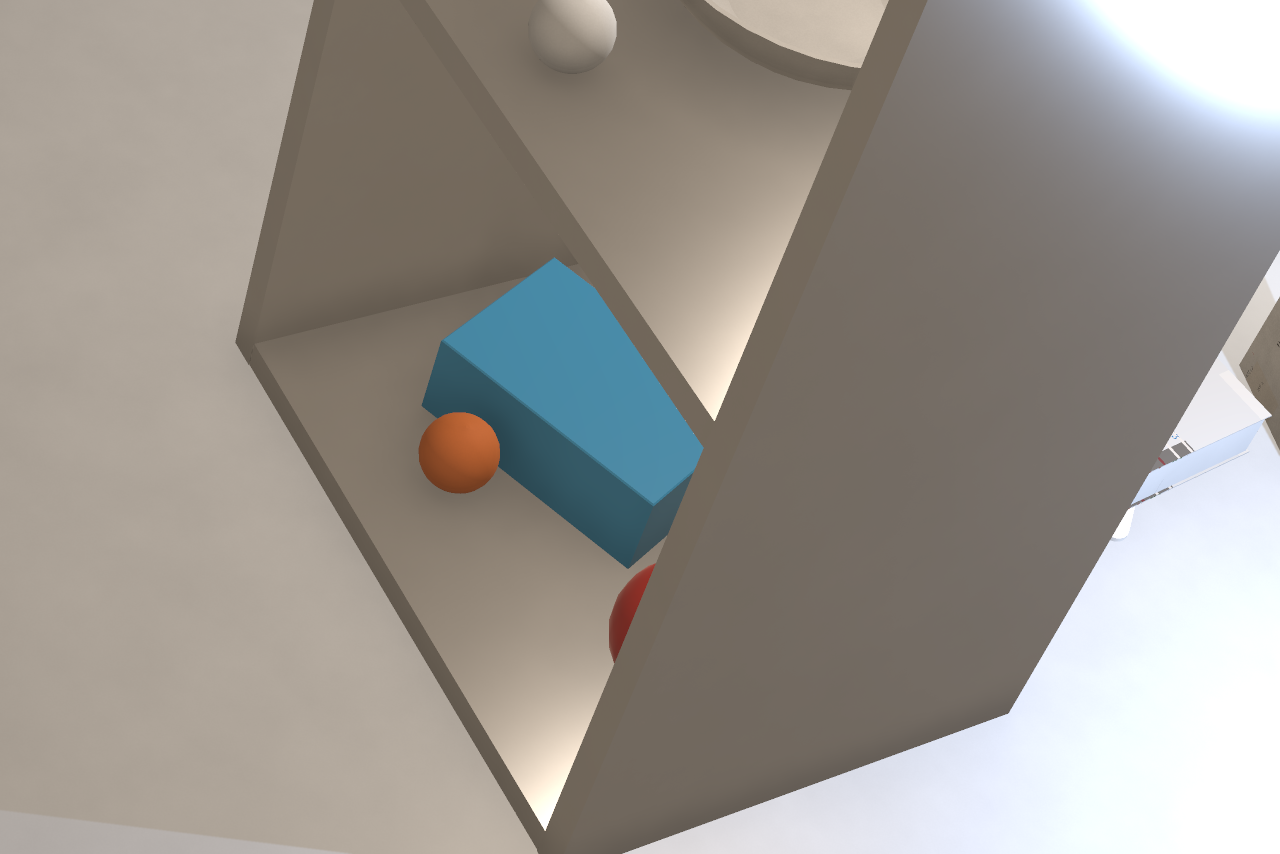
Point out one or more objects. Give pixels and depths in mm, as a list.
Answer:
- box (571, 410): 1594 mm

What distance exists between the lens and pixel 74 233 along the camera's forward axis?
66.35 inches

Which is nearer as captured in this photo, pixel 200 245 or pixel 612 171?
pixel 612 171

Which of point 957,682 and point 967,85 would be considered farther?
point 957,682

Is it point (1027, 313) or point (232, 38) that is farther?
point (232, 38)

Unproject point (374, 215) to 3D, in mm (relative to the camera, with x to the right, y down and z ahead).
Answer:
(-140, -112, 1610)

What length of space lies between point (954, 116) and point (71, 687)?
0.582 meters

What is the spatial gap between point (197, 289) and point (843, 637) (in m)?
0.450

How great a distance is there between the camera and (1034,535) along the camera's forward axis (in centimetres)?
146.9

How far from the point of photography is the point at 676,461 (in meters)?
1.589

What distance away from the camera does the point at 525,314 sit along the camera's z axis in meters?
1.631

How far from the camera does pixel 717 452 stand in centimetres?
126.2

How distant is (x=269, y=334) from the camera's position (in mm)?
1643

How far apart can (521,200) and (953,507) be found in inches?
14.84

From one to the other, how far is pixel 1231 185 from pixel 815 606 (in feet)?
0.899

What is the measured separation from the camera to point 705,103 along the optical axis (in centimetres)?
138.7

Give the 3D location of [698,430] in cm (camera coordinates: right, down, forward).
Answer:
(2.4, 0.1, 127.2)

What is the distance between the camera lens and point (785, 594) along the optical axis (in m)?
1.377
